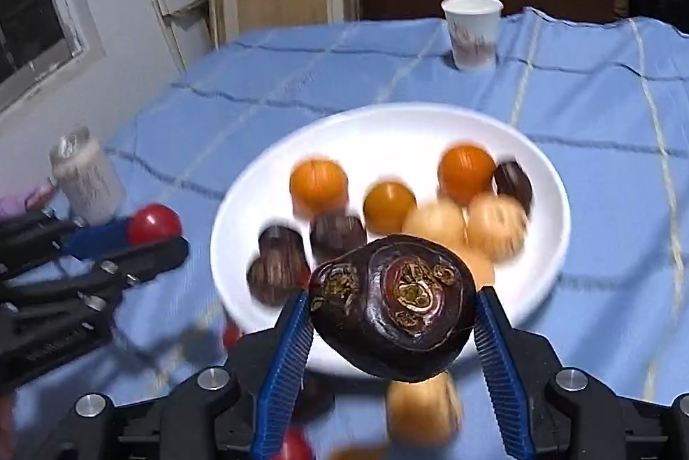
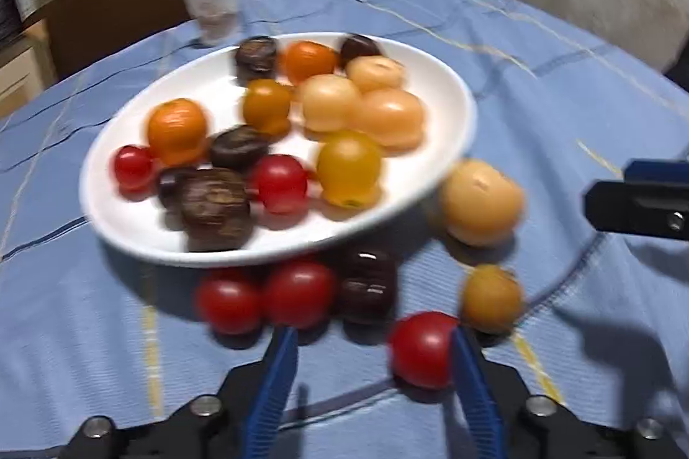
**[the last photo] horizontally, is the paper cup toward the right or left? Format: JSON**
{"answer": "left"}

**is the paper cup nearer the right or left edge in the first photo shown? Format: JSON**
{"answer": "right"}

